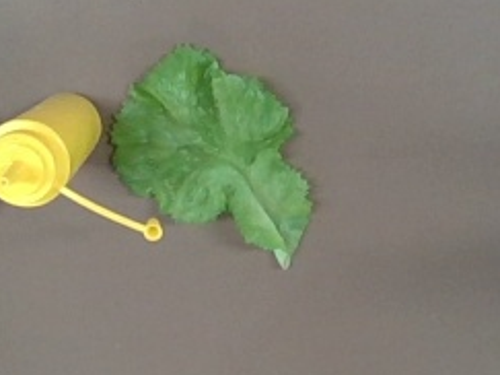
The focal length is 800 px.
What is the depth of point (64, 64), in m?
0.55
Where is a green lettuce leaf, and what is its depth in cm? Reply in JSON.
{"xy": [198, 132], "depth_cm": 54.5}
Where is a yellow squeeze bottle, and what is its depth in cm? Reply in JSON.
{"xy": [38, 149], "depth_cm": 41.0}
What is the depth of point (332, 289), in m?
0.59
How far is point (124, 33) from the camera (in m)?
0.54
